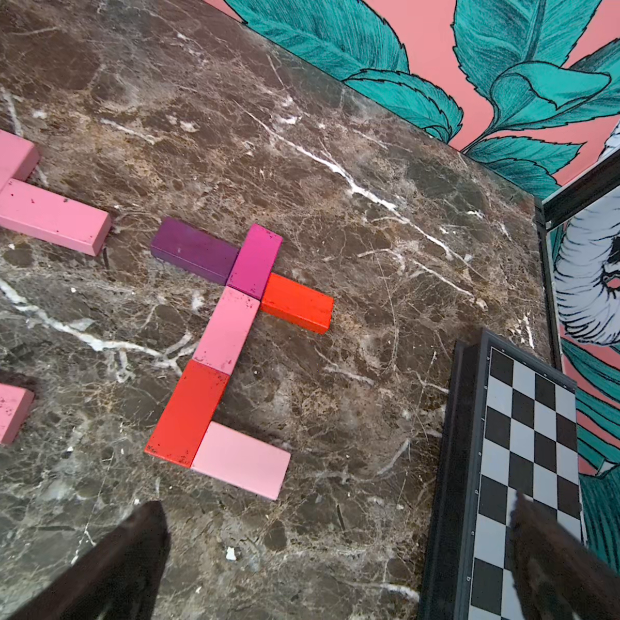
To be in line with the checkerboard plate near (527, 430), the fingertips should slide 17 cm right.
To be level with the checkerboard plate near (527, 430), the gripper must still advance 18 cm.
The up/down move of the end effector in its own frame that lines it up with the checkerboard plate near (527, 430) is 14 cm down.
